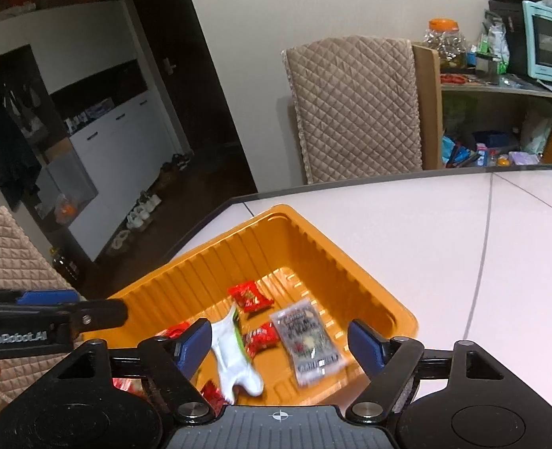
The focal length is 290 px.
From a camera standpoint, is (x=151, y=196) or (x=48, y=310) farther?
(x=151, y=196)

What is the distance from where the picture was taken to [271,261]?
34.7 centimetres

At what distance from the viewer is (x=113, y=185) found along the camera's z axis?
2082mm

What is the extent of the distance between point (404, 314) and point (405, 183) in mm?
302

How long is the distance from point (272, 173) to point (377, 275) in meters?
1.174

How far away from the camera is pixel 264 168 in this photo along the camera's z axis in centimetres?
142.8

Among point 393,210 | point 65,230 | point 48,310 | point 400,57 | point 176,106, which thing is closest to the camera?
point 48,310

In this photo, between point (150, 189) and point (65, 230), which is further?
point (150, 189)

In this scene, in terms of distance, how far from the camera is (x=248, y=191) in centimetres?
207.7

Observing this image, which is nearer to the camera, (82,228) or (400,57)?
(400,57)

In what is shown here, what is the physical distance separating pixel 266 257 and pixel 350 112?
0.776m

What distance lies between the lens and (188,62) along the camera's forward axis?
8.233 feet

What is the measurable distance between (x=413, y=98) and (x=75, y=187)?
217.2 cm

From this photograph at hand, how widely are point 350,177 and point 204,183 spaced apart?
1.635m

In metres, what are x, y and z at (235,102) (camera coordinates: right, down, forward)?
(-0.179, -0.539, 1.225)

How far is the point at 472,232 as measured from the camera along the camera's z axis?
32.0cm

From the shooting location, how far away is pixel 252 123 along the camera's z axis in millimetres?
1281

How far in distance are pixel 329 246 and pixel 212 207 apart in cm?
185.8

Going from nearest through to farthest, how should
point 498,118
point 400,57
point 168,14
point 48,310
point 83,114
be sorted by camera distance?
point 48,310
point 400,57
point 498,118
point 83,114
point 168,14

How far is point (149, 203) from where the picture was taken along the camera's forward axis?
2.288 m

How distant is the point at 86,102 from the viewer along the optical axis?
6.232ft

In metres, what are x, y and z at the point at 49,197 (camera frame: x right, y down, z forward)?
(-1.658, -0.241, 1.703)

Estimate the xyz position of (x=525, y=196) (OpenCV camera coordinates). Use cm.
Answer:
(38.6, -5.5, 33.9)
